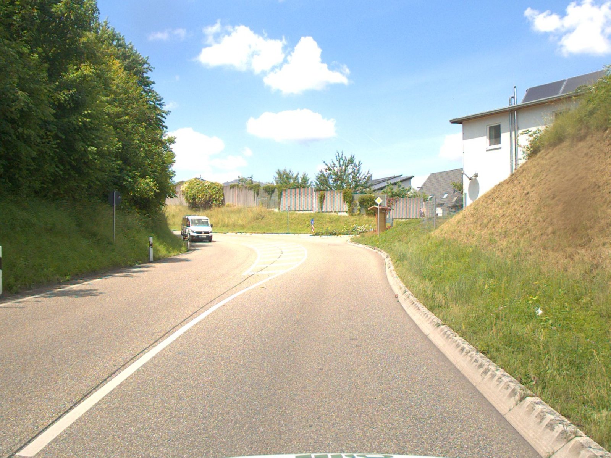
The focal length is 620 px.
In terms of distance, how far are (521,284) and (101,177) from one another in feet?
74.7

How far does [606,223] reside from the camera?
34.1ft

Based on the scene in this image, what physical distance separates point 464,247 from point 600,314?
975cm

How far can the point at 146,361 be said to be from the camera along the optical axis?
695 cm

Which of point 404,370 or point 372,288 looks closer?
point 404,370

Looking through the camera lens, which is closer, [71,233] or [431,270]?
[431,270]

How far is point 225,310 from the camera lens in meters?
11.2

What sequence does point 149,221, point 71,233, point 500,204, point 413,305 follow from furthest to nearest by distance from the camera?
point 149,221
point 71,233
point 500,204
point 413,305

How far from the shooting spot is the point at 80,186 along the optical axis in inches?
1088

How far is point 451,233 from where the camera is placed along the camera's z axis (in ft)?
69.9

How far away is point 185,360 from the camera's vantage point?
694 centimetres

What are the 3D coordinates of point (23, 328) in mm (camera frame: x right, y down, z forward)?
(-4045, 1362, 8904)

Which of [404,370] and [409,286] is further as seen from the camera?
[409,286]

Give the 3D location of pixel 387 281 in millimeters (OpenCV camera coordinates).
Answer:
(2386, 1452, 17957)

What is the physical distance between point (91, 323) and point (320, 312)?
4.02 m

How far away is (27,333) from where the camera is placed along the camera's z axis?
8.53 meters

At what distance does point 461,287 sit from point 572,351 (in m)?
4.96

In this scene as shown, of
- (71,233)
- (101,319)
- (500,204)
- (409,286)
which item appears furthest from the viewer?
(71,233)

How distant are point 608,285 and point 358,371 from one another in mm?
3668

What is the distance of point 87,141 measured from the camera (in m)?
24.1

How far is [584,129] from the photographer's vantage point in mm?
16802

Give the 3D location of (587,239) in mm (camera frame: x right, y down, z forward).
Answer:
(4766, 171, 10366)

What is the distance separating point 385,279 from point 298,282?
2.96 meters
